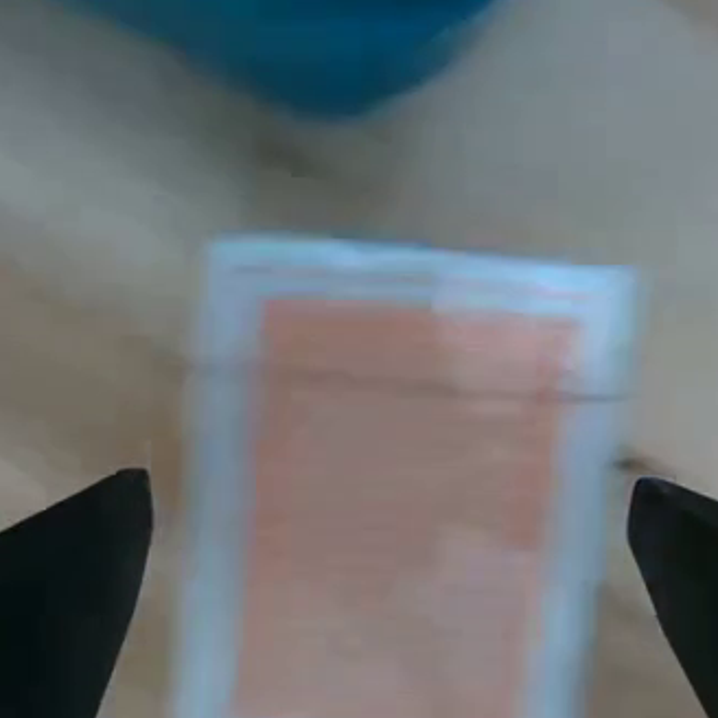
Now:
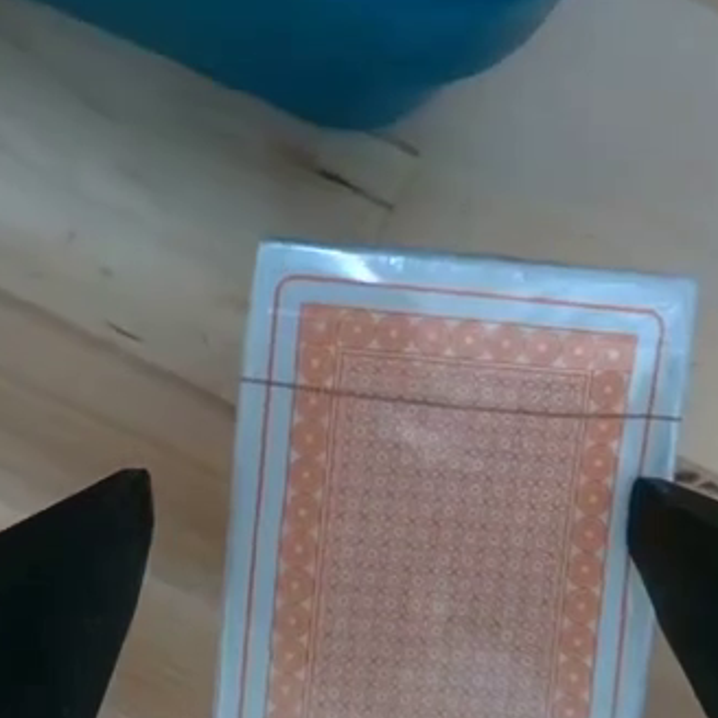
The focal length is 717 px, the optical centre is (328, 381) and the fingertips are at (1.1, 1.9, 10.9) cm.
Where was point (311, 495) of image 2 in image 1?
[265, 477]
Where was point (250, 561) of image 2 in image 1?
[216, 529]
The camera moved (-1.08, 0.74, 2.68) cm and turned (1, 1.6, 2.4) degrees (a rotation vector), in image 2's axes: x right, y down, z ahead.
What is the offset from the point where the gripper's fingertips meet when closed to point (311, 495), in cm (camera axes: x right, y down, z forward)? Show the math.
Match in image 1: (265, 477)
Lens distortion: small
Without the rotation = (265, 477) rotated by (-1, -1.6, -2.4) degrees = (249, 493)
Shift in x = 249 − 311 = -62 px
Pixels from centre = 249 − 328 = -79 px
Depth = (focal length × move right − pixels from centre × move ahead) / shift = (717 × (-1.08) − (-79) × 2.68) / (-62) = (-774.36 − (-211.72)) / (-62) = -562.64 / (-62) = 9.1 cm
Right of the camera = (x − centre x) × depth / focal length = (311 − 328) × 9.1 / 717 = -0.2 cm
Down from the camera = (y − centre y) × depth / focal length = (495 − 381) × 9.1 / 717 = 1.4 cm
Offset = (right, down, depth) − fingertips = (-0.2, 1.4, 9.1) − (1.1, 1.9, 10.9) = (-1.3, -0.5, -1.8) cm
If I closed now, would that point be between the fingertips? maybe
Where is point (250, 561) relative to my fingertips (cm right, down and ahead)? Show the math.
Match in image 1: (216, 529)
Lens distortion: small
Without the rotation = (216, 529) rotated by (-1, -1.6, -2.4) degrees = (202, 548)
Shift in x = 202 − 250 = -48 px
Pixels from centre = 202 − 328 = -126 px
Depth = (focal length × move right − pixels from centre × move ahead) / shift = (717 × (-1.08) − (-126) × 2.68) / (-48) = (-774.36 − (-337.68)) / (-48) = -436.68 / (-48) = 9.1 cm
Right of the camera = (x − centre x) × depth / focal length = (250 − 328) × 9.1 / 717 = -1.0 cm
Down from the camera = (y − centre y) × depth / focal length = (561 − 381) × 9.1 / 717 = 2.3 cm
Offset = (right, down, depth) − fingertips = (-1.0, 2.3, 9.1) − (1.1, 1.9, 10.9) = (-2.1, 0.4, -1.8) cm
If I closed now, would that point be between the fingertips? maybe
